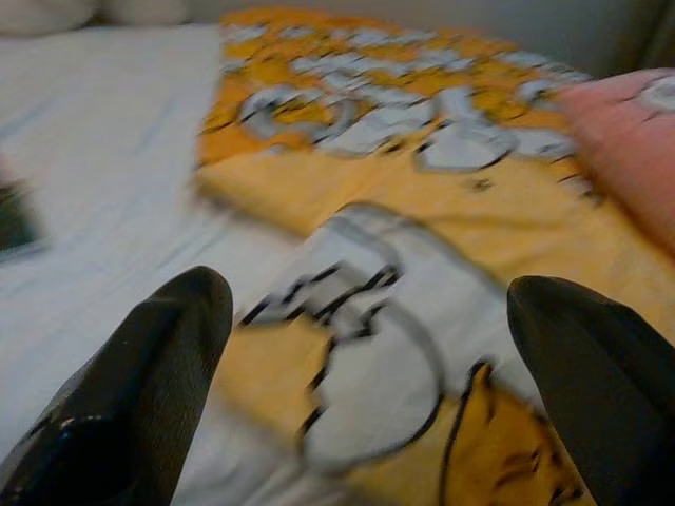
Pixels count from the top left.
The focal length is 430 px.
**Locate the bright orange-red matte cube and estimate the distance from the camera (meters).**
I can't find the bright orange-red matte cube in this picture.

**At which pixel can you see the yellow egg-print blanket, and how far away, in meters?**
x=421, y=347, 0.31 metres

